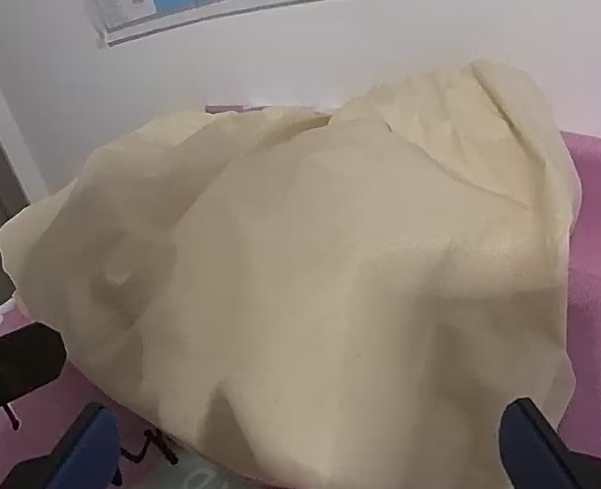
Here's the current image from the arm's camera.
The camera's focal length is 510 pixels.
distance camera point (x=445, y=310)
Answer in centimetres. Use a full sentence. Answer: From the lens, point (x=445, y=310) is about 17.8 cm away.
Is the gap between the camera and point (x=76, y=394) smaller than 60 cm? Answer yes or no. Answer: yes
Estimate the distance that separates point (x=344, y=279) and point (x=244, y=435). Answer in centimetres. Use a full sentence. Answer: Taking depth into account, point (x=344, y=279) and point (x=244, y=435) are 6.5 cm apart.
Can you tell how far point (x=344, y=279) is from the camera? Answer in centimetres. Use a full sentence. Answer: Point (x=344, y=279) sits 18.1 cm from the camera.
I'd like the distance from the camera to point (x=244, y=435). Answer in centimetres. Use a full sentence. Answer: Relative to the camera, point (x=244, y=435) sits at a depth of 16.4 cm.
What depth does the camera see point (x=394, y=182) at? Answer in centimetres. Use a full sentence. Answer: Point (x=394, y=182) appears at a camera distance of 21.5 cm.
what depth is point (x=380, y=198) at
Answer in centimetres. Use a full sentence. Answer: The scene depth at point (x=380, y=198) is 20.7 cm.
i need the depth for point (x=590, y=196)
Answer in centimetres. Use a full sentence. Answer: In camera coordinates, point (x=590, y=196) has a depth of 28.2 cm.
